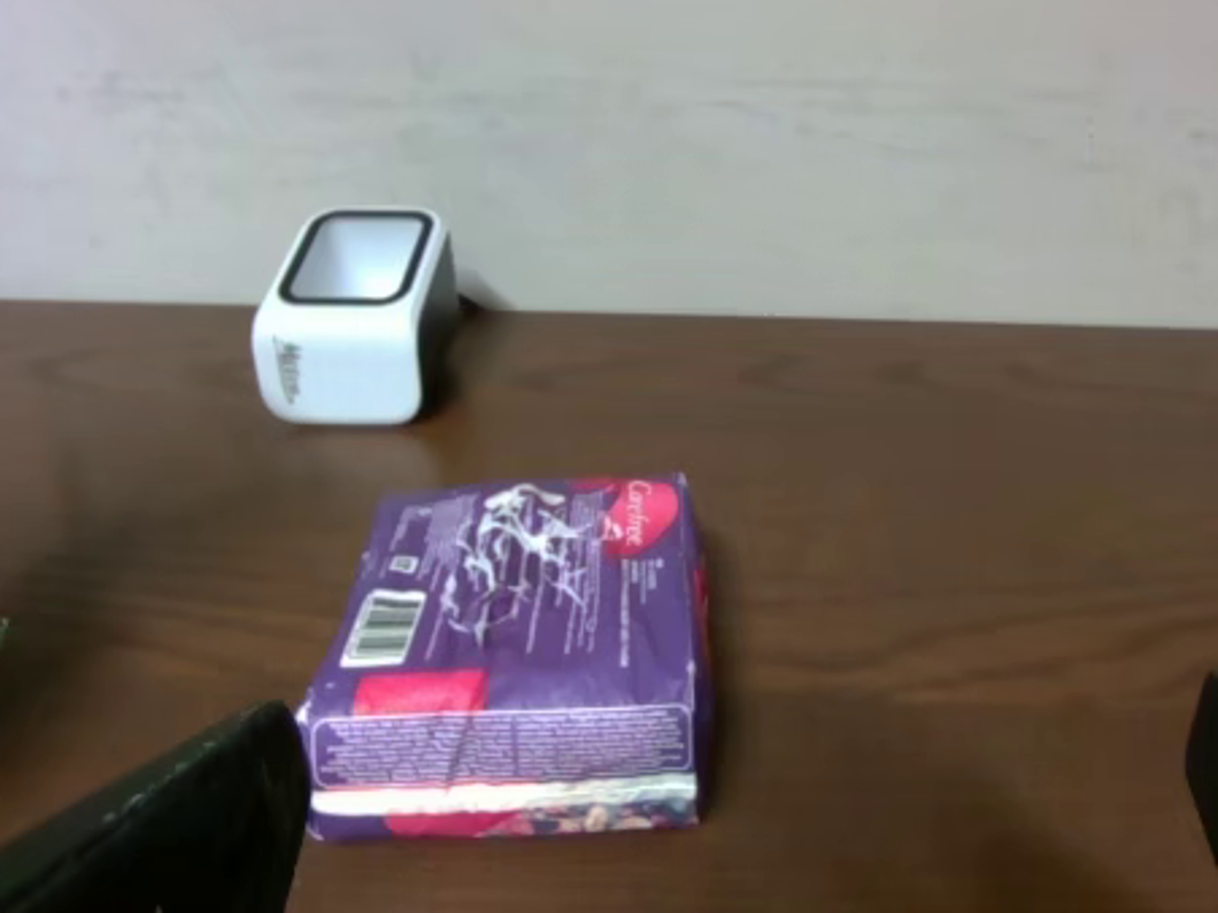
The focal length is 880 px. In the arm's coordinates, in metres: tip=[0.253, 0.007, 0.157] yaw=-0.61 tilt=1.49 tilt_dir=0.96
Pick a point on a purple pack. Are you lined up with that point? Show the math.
Purple pack: at (506, 711)
Going straight down, the gripper lands: below the picture
Error right in the picture ≈ -0.062 m
Error up in the picture ≈ 0.110 m
Picture right, in the arm's axes = (cos(yaw), sin(yaw)) = (cos(-0.61), sin(-0.61)) = (0.820, -0.573)
Picture up, in the arm's axes = (-sin(yaw), cos(yaw)) = (0.573, 0.820)
Move = error right × picture right + error up × picture up = -0.062 × (0.820, -0.573) + 0.110 × (0.573, 0.820) = (0.012, 0.126) m
Goal = tip + move = (0.253, 0.007) + (0.012, 0.126) = (0.265, 0.133) m
Length of the move = √(0.012² + 0.126²) = 0.127 m
Lined up (within 0.02 m)? 0.127 ≥ 0.02, so no
